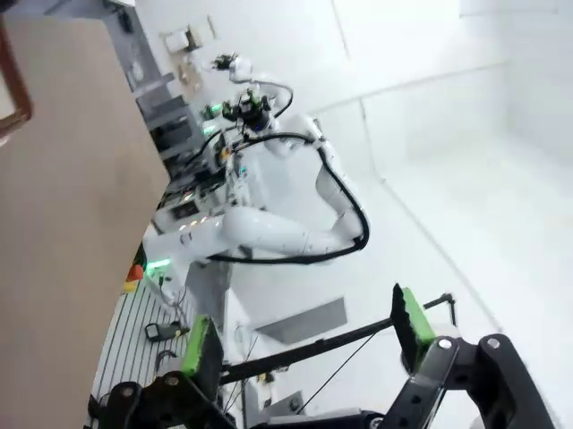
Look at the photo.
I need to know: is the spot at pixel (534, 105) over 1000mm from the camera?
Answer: Yes
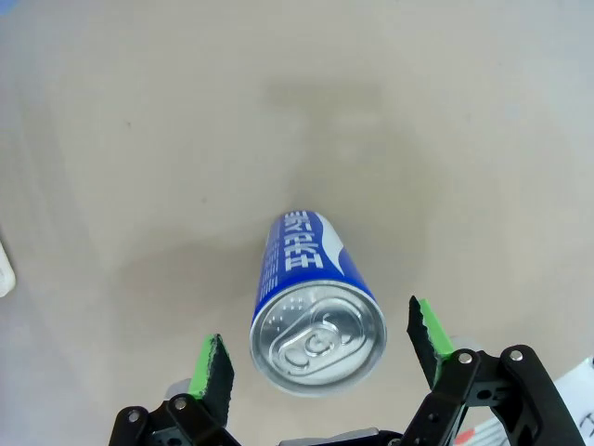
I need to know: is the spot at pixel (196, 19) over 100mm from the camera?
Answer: Yes
